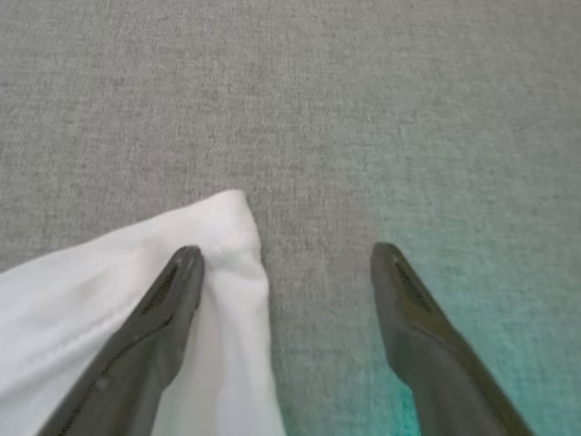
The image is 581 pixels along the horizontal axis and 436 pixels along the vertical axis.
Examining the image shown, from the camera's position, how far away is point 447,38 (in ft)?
0.499

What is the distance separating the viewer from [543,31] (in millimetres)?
159

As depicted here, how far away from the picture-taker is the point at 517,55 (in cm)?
15.2

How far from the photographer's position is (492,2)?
164 millimetres

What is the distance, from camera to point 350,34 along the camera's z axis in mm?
147

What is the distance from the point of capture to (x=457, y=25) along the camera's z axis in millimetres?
156
